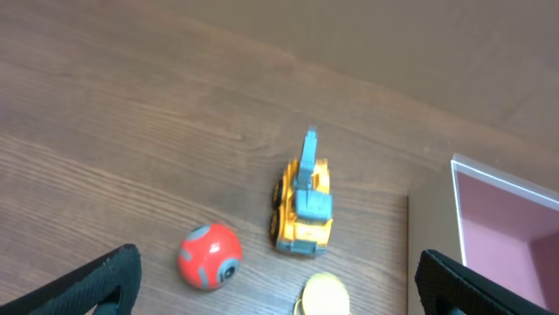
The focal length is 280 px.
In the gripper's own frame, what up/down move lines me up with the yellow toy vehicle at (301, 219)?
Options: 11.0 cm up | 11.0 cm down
11.0 cm down
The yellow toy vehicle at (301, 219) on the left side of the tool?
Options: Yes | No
No
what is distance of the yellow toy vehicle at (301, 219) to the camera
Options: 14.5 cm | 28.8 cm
28.8 cm
